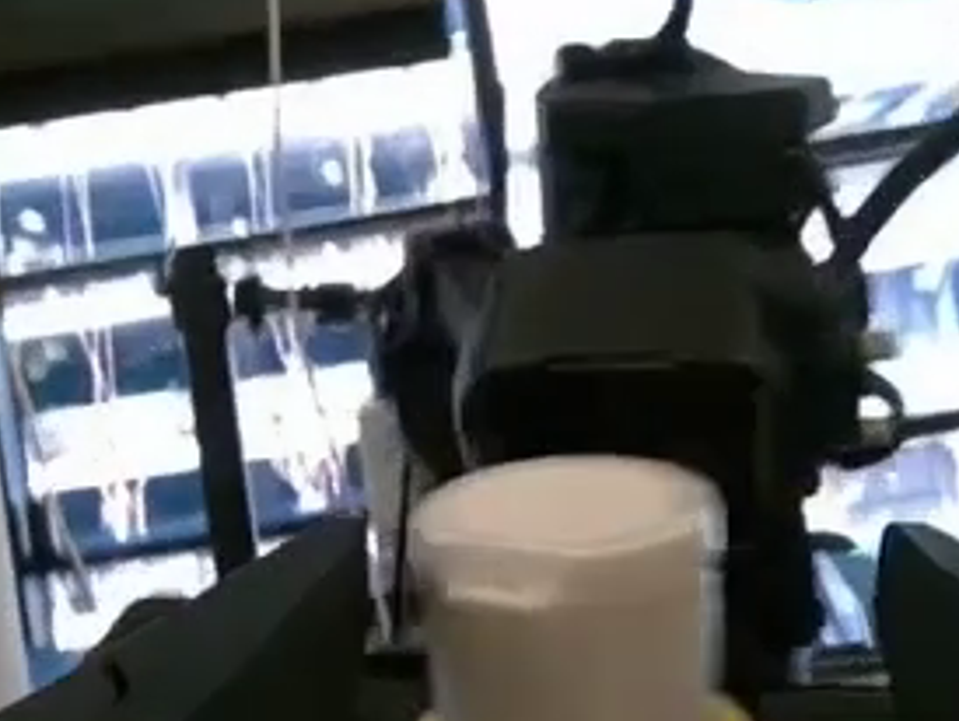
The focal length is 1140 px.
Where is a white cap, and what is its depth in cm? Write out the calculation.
Position in the image: (561, 540)
Endpoints: (425, 621), (708, 621)
Size in the image = 708 − 425 = 283 px
Real size ≈ 2.5 cm
Depth = focal length × real size ÷ size in the image = 1140 × 2.5 ÷ 283 = 10.1 cm
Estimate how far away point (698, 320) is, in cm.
17.4
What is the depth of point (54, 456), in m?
3.227
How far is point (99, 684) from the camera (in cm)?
7.0
